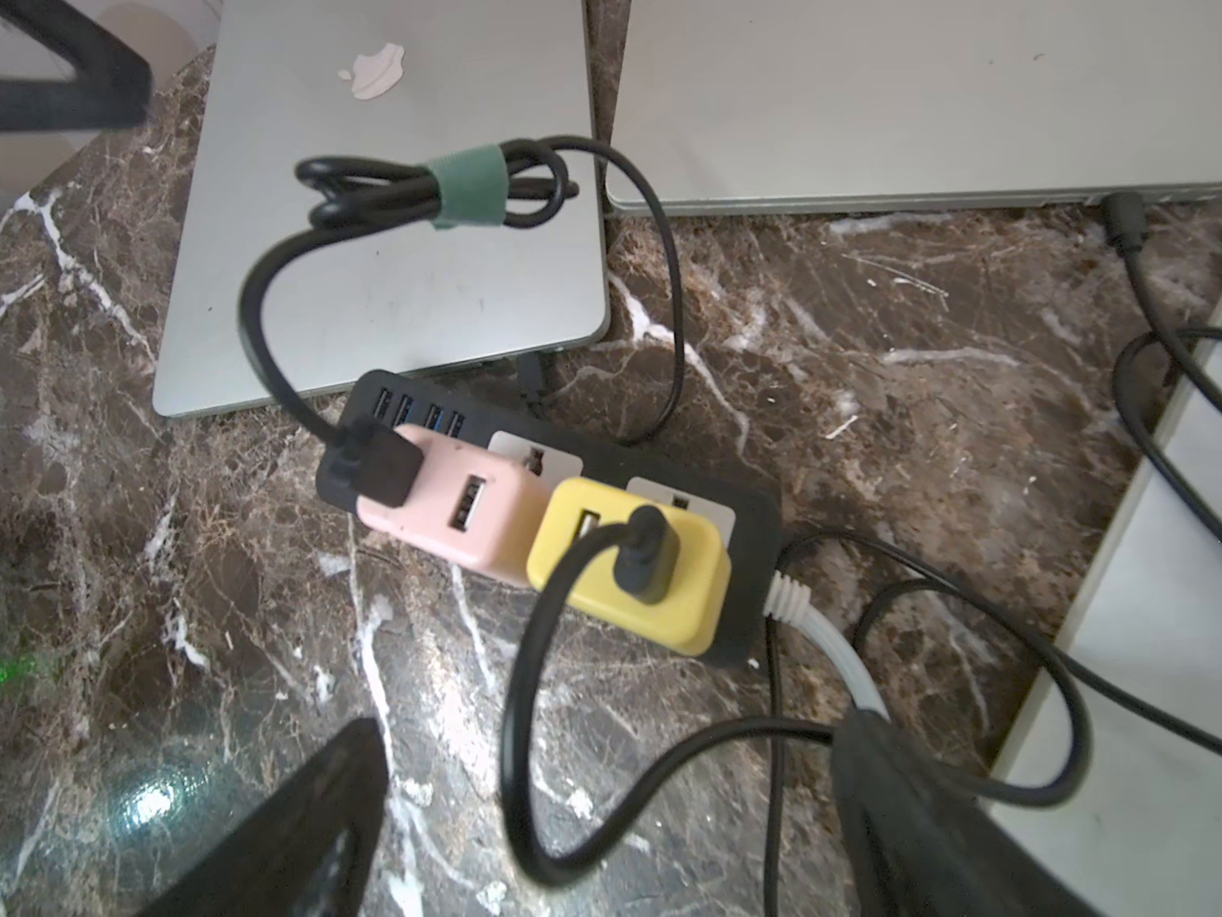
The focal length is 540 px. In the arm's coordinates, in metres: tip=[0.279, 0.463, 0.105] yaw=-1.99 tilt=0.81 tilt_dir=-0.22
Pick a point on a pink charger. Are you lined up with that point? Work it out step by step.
Pink charger: at (469, 514)
Where the gripper would land if lowered straight down: (667, 692)
Error right in the image ≈ -0.038 m
Error up in the image ≈ 0.042 m
Image right, in the arm's axes = (cos(yaw), sin(yaw)) = (cos(-1.99), sin(-1.99)) = (-0.407, -0.913)
Image up, in the arm's axes = (-sin(yaw), cos(yaw)) = (0.913, -0.407)
Move = error right × image right + error up × image up = -0.038 × (-0.407, -0.913) + 0.042 × (0.913, -0.407) = (0.054, 0.018) m
Target = tip + move = (0.279, 0.463) + (0.054, 0.018) = (0.333, 0.481) m
Length of the move = √(0.054² + 0.018²) = 0.057 m
Lined up (within 0.02 m)? 0.057 ≥ 0.02, so no
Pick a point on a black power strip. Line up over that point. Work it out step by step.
Black power strip: at (560, 454)
Where the gripper would land if lowered straight down: (667, 692)
Error right in the image ≈ -0.029 m
Error up in the image ≈ 0.068 m
Image right, in the arm's axes = (cos(yaw), sin(yaw)) = (cos(-1.99), sin(-1.99)) = (-0.407, -0.913)
Image up, in the arm's axes = (-sin(yaw), cos(yaw)) = (0.913, -0.407)
Move = error right × image right + error up × image up = -0.029 × (-0.407, -0.913) + 0.068 × (0.913, -0.407) = (0.074, -0.001) m
Target = tip + move = (0.279, 0.463) + (0.074, -0.001) = (0.353, 0.462) m
Length of the move = √(0.074² + (-0.001)²) = 0.074 m
Lined up before moving (within 0.02 m)? 0.074 ≥ 0.02, so no
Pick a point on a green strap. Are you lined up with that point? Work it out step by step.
Green strap: at (469, 172)
Where the gripper would land if lowered straight down: (667, 692)
Error right in the image ≈ -0.031 m
Error up in the image ≈ 0.109 m
Image right, in the arm's axes = (cos(yaw), sin(yaw)) = (cos(-1.99), sin(-1.99)) = (-0.407, -0.913)
Image up, in the arm's axes = (-sin(yaw), cos(yaw)) = (0.913, -0.407)
Move = error right × image right + error up × image up = -0.031 × (-0.407, -0.913) + 0.109 × (0.913, -0.407) = (0.112, -0.016) m
Target = tip + move = (0.279, 0.463) + (0.112, -0.016) = (0.391, 0.447) m
Length of the move = √(0.112² + (-0.016)²) = 0.113 m
Lined up (within 0.02 m)? 0.113 ≥ 0.02, so no
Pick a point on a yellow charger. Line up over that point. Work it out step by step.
Yellow charger: at (586, 504)
Where the gripper would land if lowered straight down: (667, 692)
Error right in the image ≈ -0.008 m
Error up in the image ≈ 0.042 m
Image right, in the arm's axes = (cos(yaw), sin(yaw)) = (cos(-1.99), sin(-1.99)) = (-0.407, -0.913)
Image up, in the arm's axes = (-sin(yaw), cos(yaw)) = (0.913, -0.407)
Move = error right × image right + error up × image up = -0.008 × (-0.407, -0.913) + 0.042 × (0.913, -0.407) = (0.042, -0.010) m
Target = tip + move = (0.279, 0.463) + (0.042, -0.010) = (0.321, 0.453) m
Length of the move = √(0.042² + (-0.010)²) = 0.043 m
Lined up before moving (within 0.02 m)? 0.043 ≥ 0.02, so no
